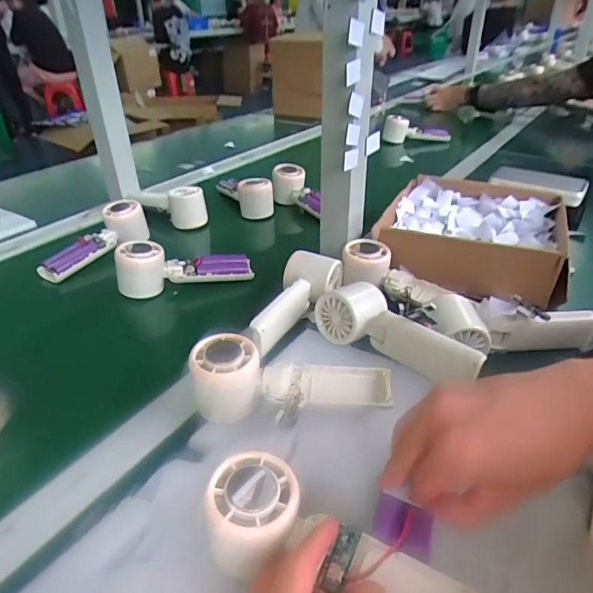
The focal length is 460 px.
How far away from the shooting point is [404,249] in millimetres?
535

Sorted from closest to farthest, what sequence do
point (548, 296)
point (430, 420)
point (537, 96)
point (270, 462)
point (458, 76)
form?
point (430, 420) → point (270, 462) → point (548, 296) → point (537, 96) → point (458, 76)

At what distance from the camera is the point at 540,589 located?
0.269 metres

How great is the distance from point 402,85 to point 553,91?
884 mm

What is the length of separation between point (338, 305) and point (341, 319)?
0.045 ft

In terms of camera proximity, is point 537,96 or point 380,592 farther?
point 537,96

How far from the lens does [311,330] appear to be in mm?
476

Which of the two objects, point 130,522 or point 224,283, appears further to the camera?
point 224,283

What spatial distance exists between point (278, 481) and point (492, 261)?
1.196ft

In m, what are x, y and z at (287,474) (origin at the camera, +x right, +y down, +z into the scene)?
(-0.005, 0.110, 0.284)

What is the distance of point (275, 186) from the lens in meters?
0.790

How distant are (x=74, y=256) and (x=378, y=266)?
398 mm

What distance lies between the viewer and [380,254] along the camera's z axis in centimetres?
52.7

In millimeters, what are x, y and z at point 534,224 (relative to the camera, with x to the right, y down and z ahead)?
(317, -97, 612)

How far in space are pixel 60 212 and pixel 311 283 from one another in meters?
0.660

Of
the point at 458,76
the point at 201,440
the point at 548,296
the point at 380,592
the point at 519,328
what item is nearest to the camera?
the point at 380,592

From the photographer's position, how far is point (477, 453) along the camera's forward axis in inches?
9.39

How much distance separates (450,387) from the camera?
26.4cm

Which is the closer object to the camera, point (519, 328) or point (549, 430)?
point (549, 430)

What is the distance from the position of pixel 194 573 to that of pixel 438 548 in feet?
0.501

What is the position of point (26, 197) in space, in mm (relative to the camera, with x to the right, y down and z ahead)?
(-530, -194, 902)

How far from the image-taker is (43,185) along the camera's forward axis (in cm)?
89.9

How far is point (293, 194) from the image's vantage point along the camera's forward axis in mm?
770
